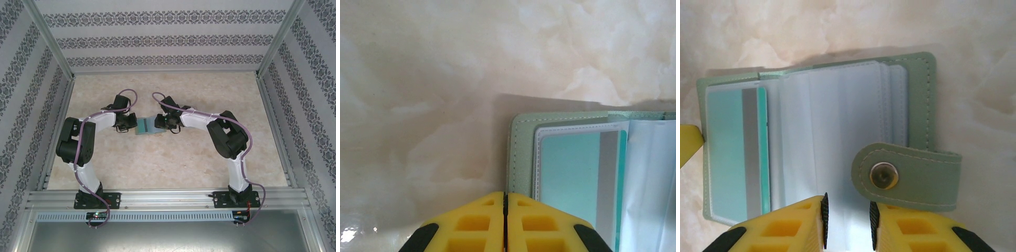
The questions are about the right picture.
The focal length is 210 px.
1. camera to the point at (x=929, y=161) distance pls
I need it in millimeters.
73 mm.
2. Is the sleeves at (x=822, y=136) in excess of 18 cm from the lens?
No.
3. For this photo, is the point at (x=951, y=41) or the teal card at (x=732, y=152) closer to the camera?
The point at (x=951, y=41).
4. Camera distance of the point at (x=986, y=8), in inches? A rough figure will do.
3 in.
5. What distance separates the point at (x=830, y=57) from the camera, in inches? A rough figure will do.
4 in.
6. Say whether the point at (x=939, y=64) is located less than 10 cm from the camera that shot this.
Yes.
